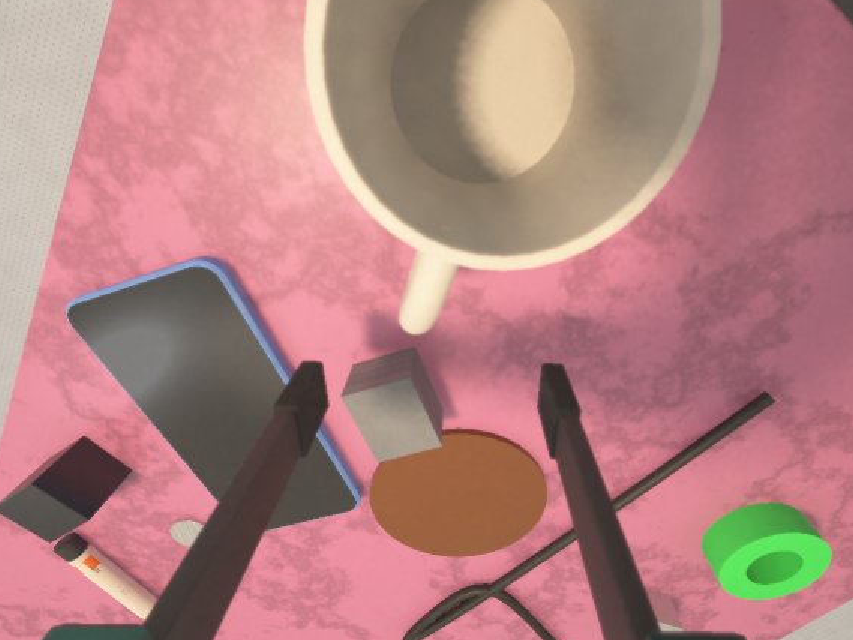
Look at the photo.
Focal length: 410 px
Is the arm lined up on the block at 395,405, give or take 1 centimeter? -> No
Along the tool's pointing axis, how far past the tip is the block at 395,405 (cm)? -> Still 2.1 centimeters.
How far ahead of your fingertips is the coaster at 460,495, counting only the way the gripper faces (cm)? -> 4.4 centimeters along the approach axis.
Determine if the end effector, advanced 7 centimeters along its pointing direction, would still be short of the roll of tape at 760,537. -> No
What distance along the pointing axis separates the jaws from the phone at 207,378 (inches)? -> 1.4 inches.
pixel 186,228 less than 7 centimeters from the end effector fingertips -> No
